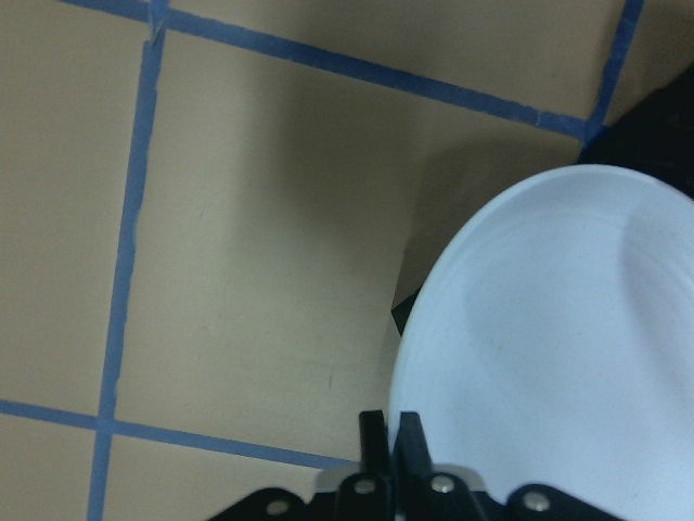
Which one is closer up, point <605, 211> or point <326, 71>? point <605, 211>
Estimate, in the real 3D scene, the distance from point <256, 467> to point <433, 440>. [centimetres] Round it. Digits only. 17
point <433, 440> or point <506, 187> nearer to camera point <433, 440>
Nearer to camera: point <256, 467>, or point <510, 125>? point <510, 125>
What distance separates point <326, 71> from point <510, 125>, in centimetres? Round it. Digits only. 10
So how far is point <593, 17> from point <605, 211>, in centimetres? Round it. Digits only. 12
What is the distance between the camera and point <593, 17>, in centimetres? Round it. Digits only. 26
